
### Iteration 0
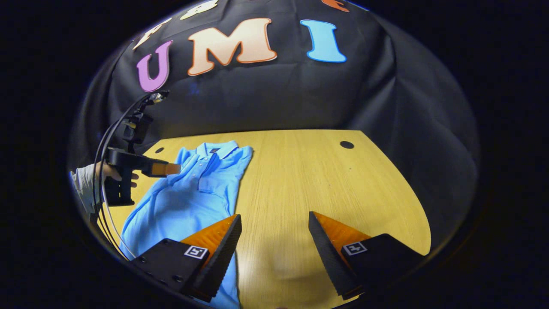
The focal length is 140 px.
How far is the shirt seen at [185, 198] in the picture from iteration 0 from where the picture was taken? 280 millimetres

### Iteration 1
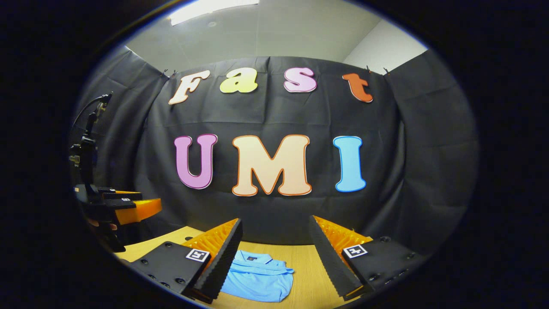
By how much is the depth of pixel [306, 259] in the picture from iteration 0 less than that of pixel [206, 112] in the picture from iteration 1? 500 millimetres
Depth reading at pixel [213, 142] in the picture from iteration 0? 535 millimetres
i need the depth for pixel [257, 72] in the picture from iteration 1 733 millimetres
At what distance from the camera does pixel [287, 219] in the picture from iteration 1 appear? 574 millimetres
